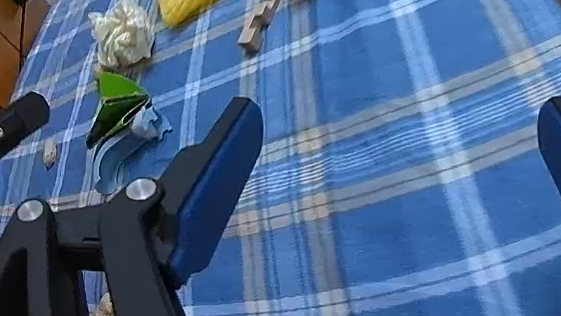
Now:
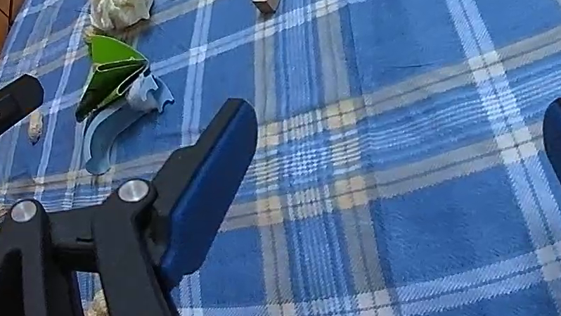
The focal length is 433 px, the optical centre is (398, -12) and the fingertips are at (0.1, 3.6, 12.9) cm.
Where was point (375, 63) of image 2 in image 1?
[339, 96]
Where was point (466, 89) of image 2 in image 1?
[414, 117]
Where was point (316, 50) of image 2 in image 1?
[291, 85]
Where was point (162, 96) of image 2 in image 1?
[162, 126]
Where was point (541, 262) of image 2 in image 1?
[472, 268]
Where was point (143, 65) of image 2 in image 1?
[144, 99]
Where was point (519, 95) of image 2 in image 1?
[460, 123]
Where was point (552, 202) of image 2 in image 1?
[483, 216]
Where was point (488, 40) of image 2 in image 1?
[435, 74]
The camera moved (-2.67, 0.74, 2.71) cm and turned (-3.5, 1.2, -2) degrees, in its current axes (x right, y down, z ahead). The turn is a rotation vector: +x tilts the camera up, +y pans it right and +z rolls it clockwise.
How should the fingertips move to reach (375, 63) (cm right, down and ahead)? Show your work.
Same point in image 1: (339, 96)
Lens distortion: small
Corrected for the turn = (339, 96) rotated by (3.5, -1.2, 2) degrees = (327, 66)
Disparity in x = 327 - 375 = -48 px
Pixels from centre = 327 - 398 = -71 px
Depth = (focal length * move right - pixels from centre * move ahead) / disparity = (433 * (-2.67) - (-71) * 2.71) / (-48) = (-1156.11 - (-192.41)) / (-48) = -963.7 / (-48) = 20.1 cm
Right of the camera = (x - centre x) * depth / focal length = (375 - 398) * 20.1 / 433 = -1.1 cm
Down from the camera = (y - centre y) * depth / focal length = (63 - (-12)) * 20.1 / 433 = 3.5 cm
Offset = (right, down, depth) - fingertips = (-1.1, 3.5, 20.1) - (0.1, 3.6, 12.9) = (-1.2, -0.1, 7.2) cm
Between the fingers? no
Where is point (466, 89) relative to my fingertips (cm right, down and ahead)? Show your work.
Same point in image 1: (414, 117)
Lens distortion: small
Corrected for the turn = (414, 117) rotated by (3.5, -1.2, 2) degrees = (401, 89)
Disparity in x = 401 - 466 = -65 px
Pixels from centre = 401 - 398 = 3 px
Depth = (focal length * move right - pixels from centre * move ahead) / disparity = (433 * (-2.67) - 3 * 2.71) / (-65) = (-1156.11 - 8.13) / (-65) = -1164.24 / (-65) = 17.9 cm
Right of the camera = (x - centre x) * depth / focal length = (466 - 398) * 17.9 / 433 = 2.8 cm
Down from the camera = (y - centre y) * depth / focal length = (89 - (-12)) * 17.9 / 433 = 4.2 cm
Offset = (right, down, depth) - fingertips = (2.8, 4.2, 17.9) - (0.1, 3.6, 12.9) = (2.7, 0.6, 5.0) cm
Between the fingers? no
